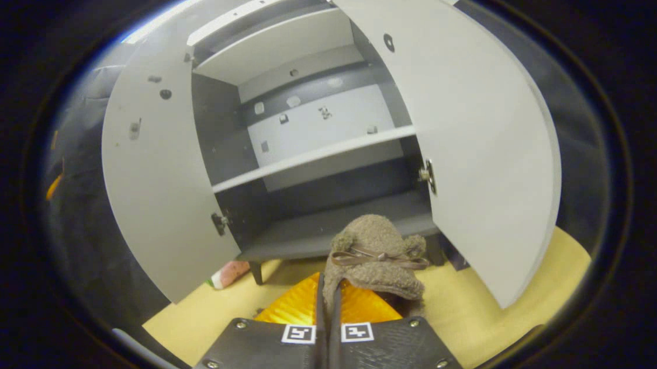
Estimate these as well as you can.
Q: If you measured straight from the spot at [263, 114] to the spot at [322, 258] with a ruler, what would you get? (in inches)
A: 23.5in.
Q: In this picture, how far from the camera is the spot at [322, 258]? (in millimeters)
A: 475mm.
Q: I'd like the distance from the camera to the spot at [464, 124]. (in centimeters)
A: 13.6cm.
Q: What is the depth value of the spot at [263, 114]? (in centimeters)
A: 62.5cm.
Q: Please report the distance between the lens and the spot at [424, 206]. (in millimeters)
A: 373mm.
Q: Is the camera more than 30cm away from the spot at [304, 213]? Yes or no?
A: Yes.
